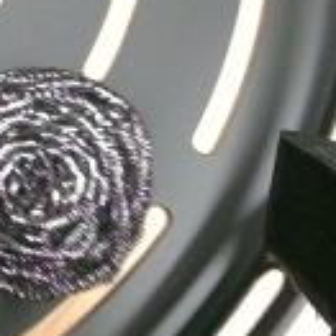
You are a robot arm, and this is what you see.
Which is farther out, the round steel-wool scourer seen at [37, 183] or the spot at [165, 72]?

the spot at [165, 72]

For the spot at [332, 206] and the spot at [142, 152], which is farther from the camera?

the spot at [142, 152]

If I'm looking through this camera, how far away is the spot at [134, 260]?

172 mm

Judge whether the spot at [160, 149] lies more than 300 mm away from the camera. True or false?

false

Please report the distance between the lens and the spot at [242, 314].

180 mm

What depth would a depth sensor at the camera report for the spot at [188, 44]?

184 mm

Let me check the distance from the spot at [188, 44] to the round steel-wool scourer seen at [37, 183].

81 mm

